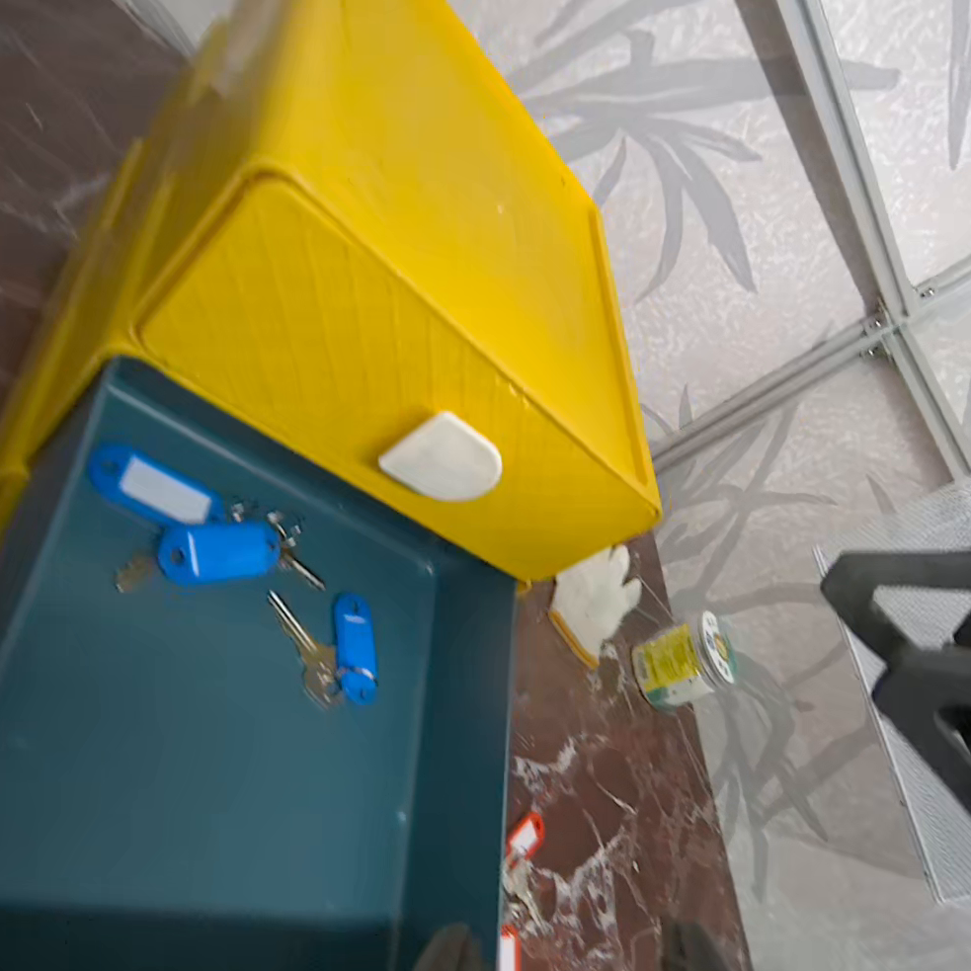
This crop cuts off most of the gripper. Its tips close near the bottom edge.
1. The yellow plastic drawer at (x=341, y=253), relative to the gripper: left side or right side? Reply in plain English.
Pretty sure it's left.
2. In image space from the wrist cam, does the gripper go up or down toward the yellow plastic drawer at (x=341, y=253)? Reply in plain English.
Shift up, then it points at the yellow plastic drawer at (x=341, y=253).
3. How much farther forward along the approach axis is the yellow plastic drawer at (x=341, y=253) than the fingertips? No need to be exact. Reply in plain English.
Approximately 13cm.
